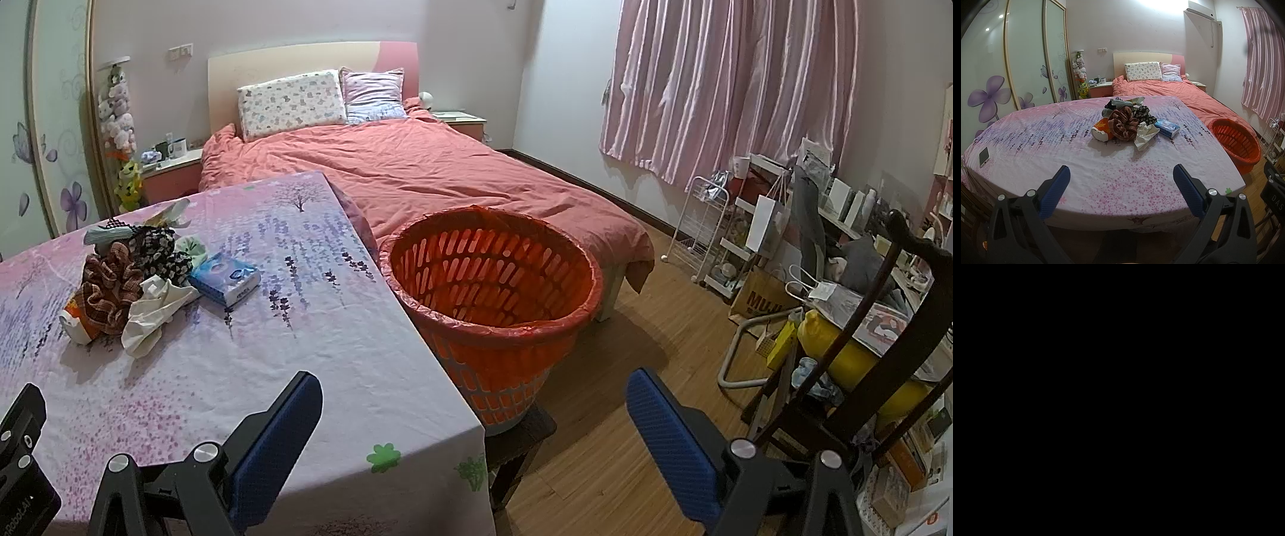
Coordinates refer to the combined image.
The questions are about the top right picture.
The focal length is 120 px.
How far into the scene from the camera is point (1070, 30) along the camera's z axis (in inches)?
67.89

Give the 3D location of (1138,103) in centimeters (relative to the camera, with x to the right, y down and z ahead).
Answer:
(6.1, -10.8, 46.1)

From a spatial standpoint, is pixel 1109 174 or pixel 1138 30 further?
pixel 1138 30

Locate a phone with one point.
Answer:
(983, 156)

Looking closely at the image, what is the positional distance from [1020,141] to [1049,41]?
178.4 centimetres

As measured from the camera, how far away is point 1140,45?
202.4 cm

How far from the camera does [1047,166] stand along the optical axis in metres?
0.281

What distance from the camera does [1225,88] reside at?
2.143m

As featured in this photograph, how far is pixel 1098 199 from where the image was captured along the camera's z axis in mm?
212

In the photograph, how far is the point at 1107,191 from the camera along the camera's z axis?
8.94 inches

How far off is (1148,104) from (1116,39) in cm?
217.2

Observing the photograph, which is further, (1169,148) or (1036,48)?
(1036,48)

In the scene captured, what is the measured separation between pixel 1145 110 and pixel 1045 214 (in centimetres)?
35.4

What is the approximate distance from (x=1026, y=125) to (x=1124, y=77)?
2090 mm

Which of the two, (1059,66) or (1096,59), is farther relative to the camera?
(1096,59)

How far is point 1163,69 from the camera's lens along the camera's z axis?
2.138 meters

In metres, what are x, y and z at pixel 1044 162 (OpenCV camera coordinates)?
(-0.218, 0.085, 0.291)

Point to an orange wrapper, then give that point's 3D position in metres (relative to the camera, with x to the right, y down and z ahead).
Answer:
(1103, 126), at (-0.056, -0.013, 0.357)

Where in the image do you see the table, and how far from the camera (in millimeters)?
(1042, 146), 347 millimeters

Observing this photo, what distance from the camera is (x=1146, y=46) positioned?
80.33 inches
